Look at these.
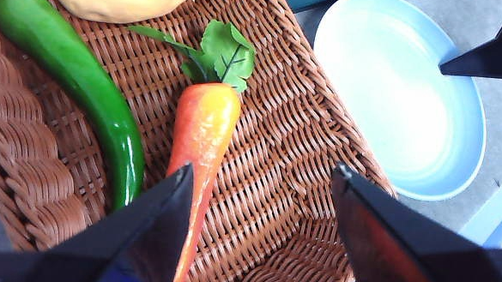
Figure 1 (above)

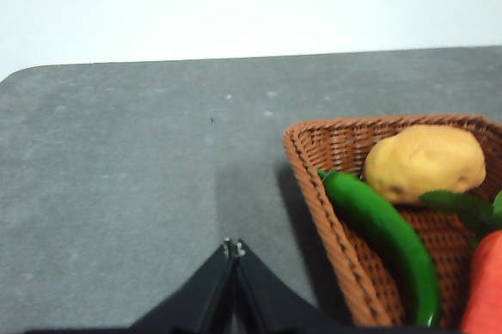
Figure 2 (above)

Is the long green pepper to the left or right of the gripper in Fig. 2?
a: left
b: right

b: right

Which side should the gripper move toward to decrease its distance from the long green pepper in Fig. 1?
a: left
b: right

a: left

